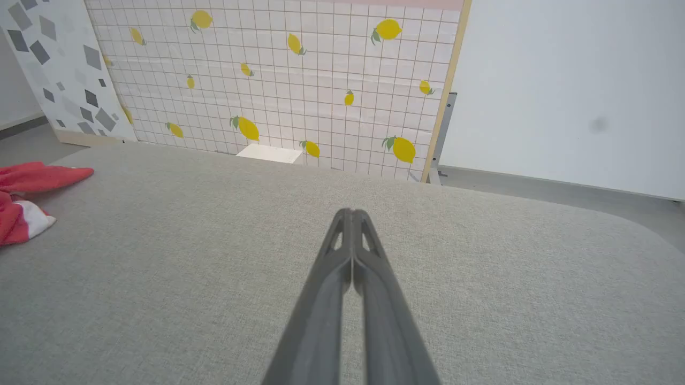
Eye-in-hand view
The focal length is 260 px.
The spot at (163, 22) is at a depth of 84.0 centimetres.
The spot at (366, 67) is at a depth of 78.5 centimetres.
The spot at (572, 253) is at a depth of 30.1 centimetres.
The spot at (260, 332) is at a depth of 21.0 centimetres.
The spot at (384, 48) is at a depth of 74.8 centimetres.
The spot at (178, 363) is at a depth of 19.1 centimetres.
